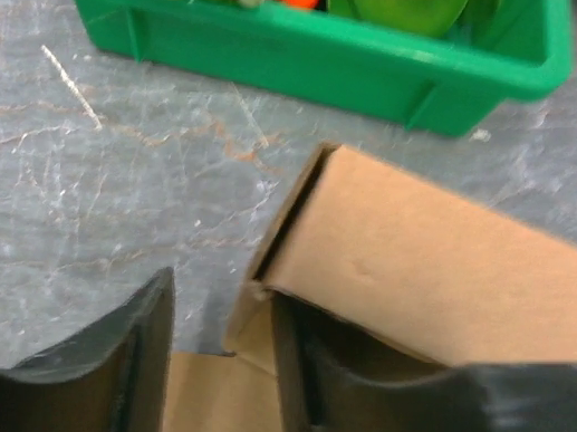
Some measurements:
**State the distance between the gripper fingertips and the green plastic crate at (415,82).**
Around 13.6 cm

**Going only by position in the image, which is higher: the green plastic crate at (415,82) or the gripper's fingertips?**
The green plastic crate at (415,82)

